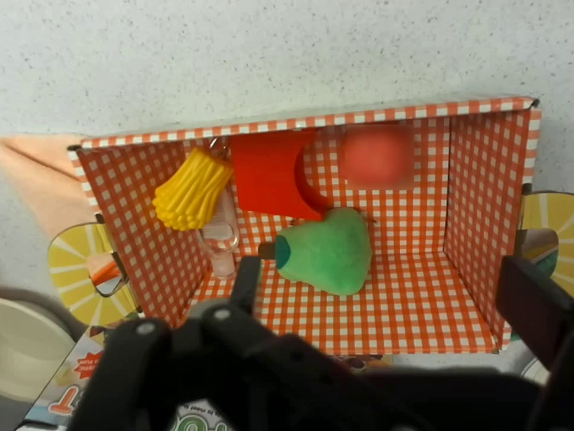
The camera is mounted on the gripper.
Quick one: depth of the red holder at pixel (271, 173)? 32.4 centimeters
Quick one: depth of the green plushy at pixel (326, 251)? 32.8 centimeters
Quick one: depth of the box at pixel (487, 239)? 29.8 centimeters
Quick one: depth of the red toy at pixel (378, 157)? 28.9 centimeters
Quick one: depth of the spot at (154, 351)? 10.1 centimeters
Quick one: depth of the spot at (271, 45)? 31.6 centimeters
